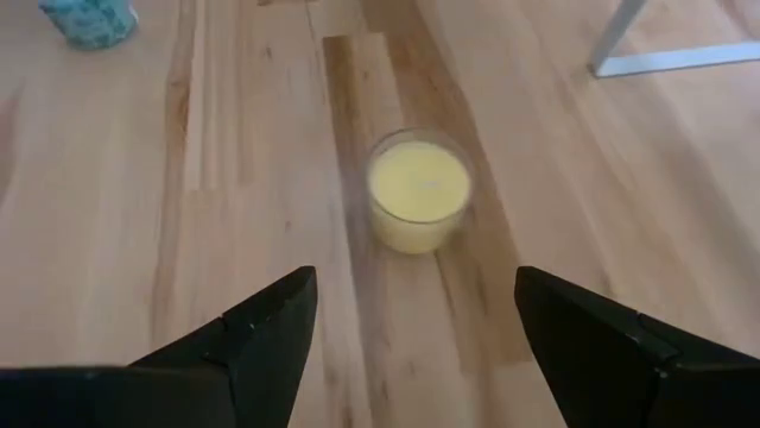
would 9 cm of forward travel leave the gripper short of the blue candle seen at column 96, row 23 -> yep
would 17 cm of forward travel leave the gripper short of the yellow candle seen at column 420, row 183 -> nope
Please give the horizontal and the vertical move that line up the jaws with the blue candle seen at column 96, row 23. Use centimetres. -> 19.9 cm left, 8.6 cm up
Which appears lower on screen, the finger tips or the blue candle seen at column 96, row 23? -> the finger tips
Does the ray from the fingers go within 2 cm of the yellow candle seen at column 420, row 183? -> yep
